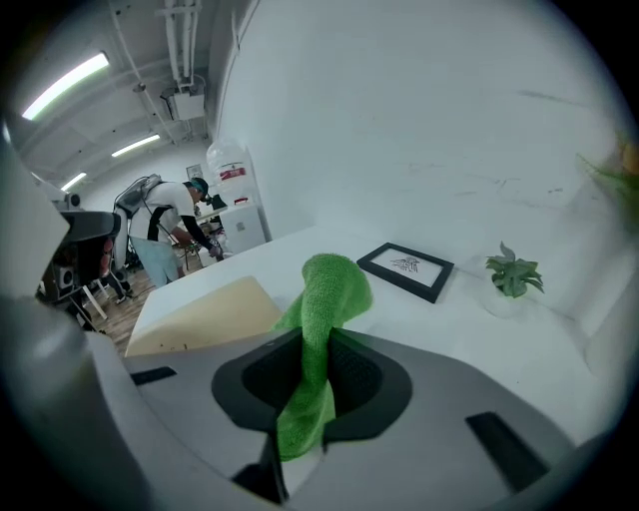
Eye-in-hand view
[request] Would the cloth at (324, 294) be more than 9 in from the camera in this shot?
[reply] No
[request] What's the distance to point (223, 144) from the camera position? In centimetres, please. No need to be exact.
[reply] 88 cm, roughly.
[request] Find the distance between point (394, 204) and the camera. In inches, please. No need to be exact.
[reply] Estimated at 12 in.
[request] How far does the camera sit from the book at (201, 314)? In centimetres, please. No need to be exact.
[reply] Maybe 16 cm.
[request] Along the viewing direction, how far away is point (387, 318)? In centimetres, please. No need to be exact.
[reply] That's 19 cm.
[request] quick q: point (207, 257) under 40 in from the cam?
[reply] No
